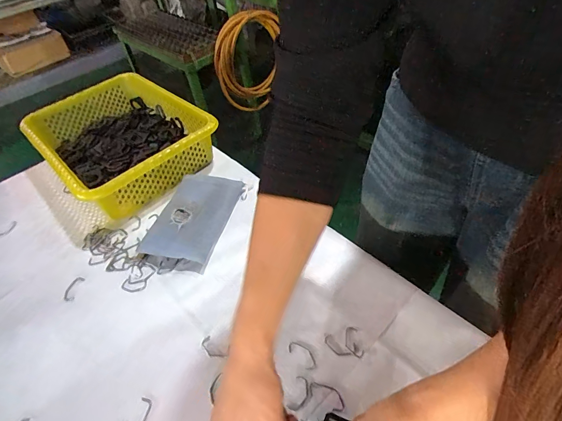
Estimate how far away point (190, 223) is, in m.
0.524
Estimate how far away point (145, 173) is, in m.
0.626
